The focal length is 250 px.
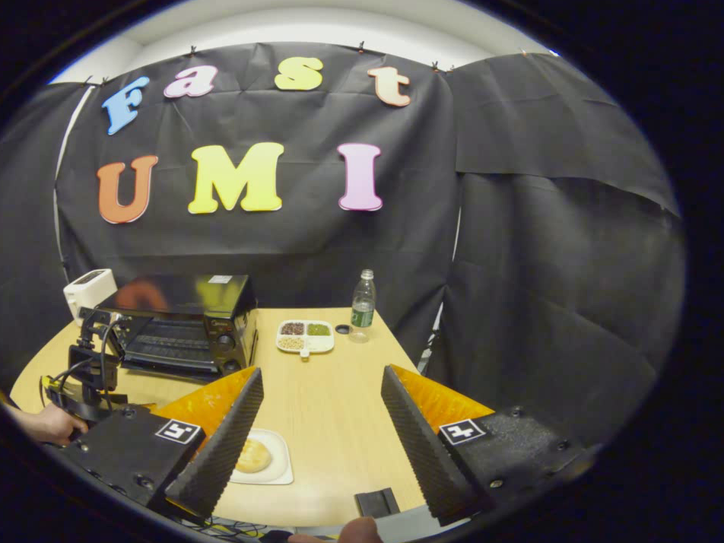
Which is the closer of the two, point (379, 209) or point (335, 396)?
point (335, 396)

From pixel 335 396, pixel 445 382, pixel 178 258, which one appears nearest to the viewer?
pixel 335 396

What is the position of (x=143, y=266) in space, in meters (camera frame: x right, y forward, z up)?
(-0.842, 0.663, 0.029)

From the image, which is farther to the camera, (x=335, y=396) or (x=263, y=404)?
(x=335, y=396)

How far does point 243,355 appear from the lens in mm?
403

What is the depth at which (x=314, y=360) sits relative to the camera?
0.54 meters

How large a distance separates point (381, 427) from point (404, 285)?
705 mm

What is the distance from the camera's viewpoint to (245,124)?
0.70 meters

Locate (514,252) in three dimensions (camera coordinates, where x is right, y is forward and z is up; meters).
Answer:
(0.546, 0.736, 0.076)

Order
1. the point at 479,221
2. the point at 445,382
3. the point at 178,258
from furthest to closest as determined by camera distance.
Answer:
1. the point at 445,382
2. the point at 479,221
3. the point at 178,258

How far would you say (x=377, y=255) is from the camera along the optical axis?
3.098 feet

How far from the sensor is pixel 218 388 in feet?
0.33

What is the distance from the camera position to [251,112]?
27.07 inches

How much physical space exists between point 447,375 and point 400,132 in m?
1.22

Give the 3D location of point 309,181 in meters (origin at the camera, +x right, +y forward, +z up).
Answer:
(-0.183, 0.826, 0.379)

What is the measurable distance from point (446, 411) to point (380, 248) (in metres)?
0.87

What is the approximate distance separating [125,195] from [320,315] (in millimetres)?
932

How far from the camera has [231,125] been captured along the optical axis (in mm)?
678

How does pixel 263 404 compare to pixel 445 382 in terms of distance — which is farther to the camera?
pixel 445 382

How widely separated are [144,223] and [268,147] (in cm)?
59.6

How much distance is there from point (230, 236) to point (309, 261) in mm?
314

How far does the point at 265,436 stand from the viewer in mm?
301

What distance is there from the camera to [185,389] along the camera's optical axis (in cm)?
34.9
